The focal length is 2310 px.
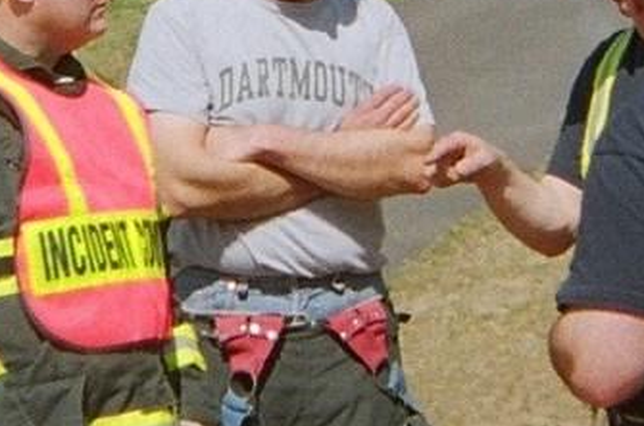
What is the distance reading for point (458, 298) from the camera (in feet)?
34.0

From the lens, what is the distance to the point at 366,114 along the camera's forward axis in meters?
4.71

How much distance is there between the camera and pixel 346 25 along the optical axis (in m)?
4.86

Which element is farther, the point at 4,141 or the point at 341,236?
the point at 341,236

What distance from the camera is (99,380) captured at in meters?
3.97

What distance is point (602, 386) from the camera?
3577 mm

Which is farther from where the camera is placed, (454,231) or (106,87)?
(454,231)

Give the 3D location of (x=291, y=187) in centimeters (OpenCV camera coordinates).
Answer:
(-6, -5, 463)

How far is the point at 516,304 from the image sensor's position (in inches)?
399

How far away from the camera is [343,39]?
15.8 feet

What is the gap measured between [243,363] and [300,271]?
22 centimetres

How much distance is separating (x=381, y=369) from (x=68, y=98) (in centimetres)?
105

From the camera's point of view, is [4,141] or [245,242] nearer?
[4,141]

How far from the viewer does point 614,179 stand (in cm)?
359

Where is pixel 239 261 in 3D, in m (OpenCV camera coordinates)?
(-0.17, 0.10, 4.70)

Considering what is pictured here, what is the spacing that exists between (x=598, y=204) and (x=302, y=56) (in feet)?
4.23

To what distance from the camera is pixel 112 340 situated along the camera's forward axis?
3993 millimetres

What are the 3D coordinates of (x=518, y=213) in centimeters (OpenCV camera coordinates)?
(39, 0, 460)

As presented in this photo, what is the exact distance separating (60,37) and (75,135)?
0.18m

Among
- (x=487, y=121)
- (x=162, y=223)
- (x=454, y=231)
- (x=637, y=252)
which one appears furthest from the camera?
(x=487, y=121)

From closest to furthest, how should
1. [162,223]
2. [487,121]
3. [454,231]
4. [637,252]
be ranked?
1. [637,252]
2. [162,223]
3. [454,231]
4. [487,121]

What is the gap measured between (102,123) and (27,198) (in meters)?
0.25

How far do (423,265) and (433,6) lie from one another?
11.1 meters
